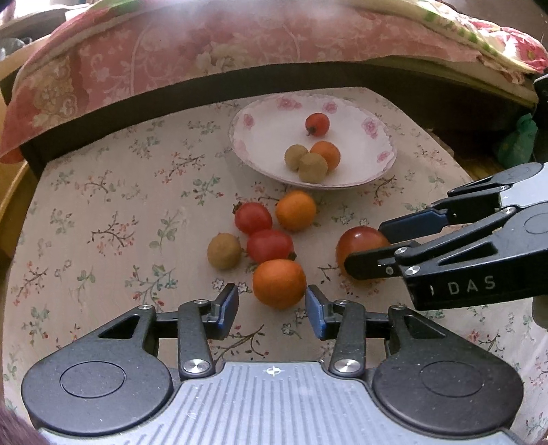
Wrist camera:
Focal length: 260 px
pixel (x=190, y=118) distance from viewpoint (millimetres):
326
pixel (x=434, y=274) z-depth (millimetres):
90
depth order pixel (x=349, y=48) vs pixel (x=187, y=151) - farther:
pixel (x=349, y=48)
